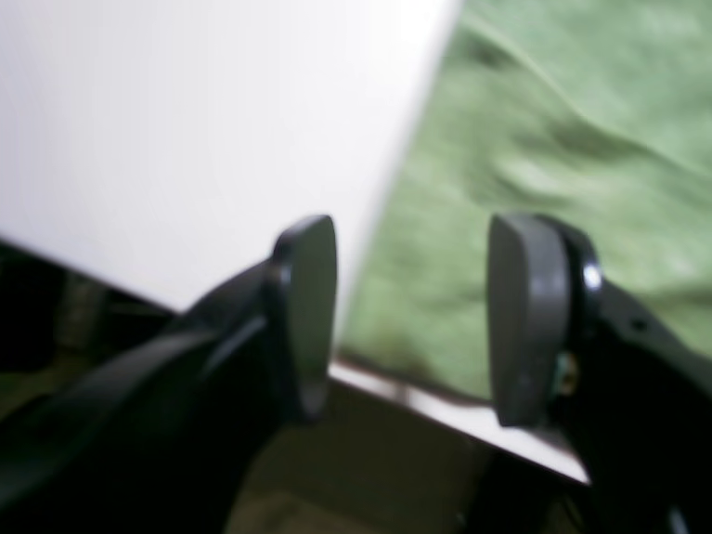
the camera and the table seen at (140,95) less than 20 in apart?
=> yes
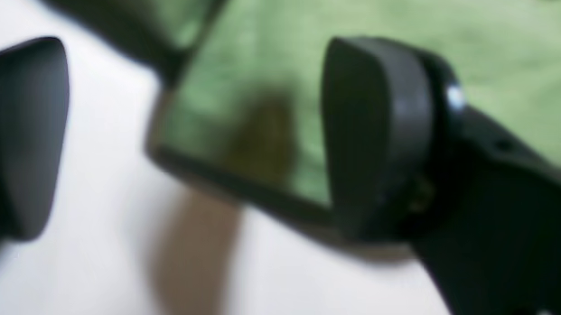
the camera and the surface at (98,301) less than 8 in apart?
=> yes
